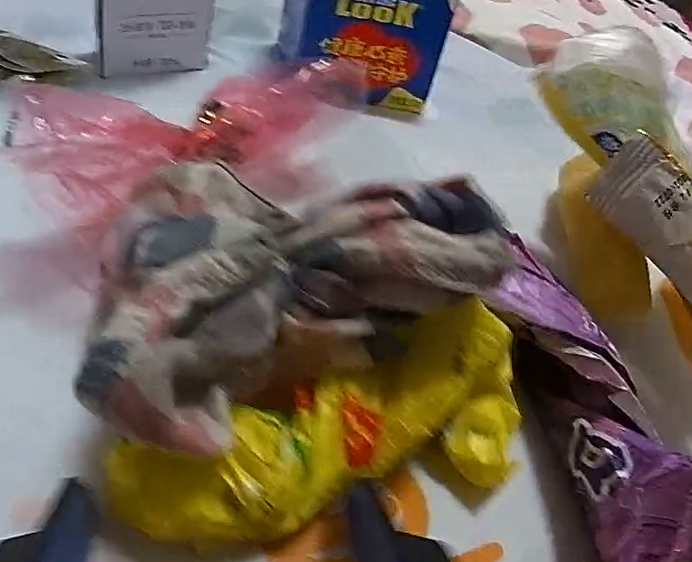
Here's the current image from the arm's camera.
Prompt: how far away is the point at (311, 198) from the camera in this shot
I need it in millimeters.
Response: 204 mm.

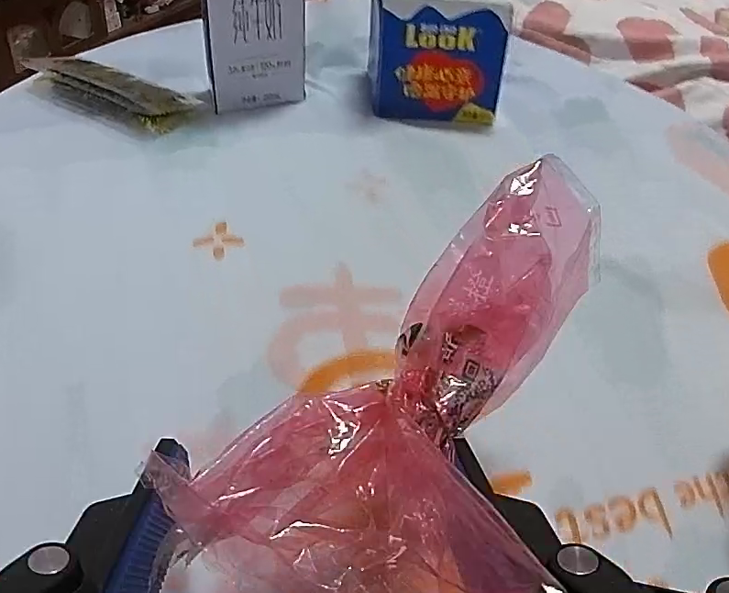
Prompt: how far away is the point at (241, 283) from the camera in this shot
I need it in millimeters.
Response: 216 mm.

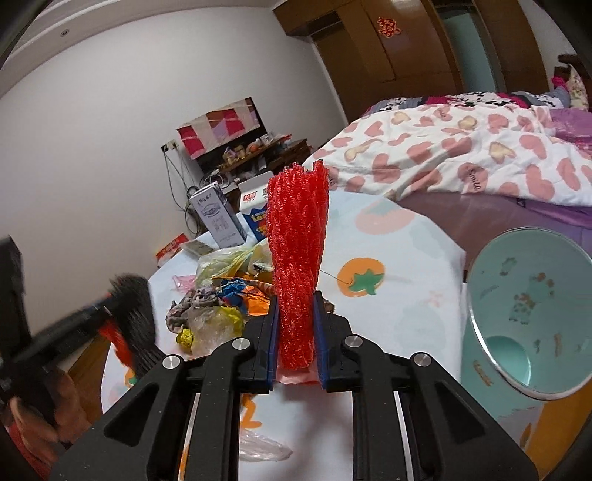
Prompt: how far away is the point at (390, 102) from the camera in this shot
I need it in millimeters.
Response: 1548 mm.

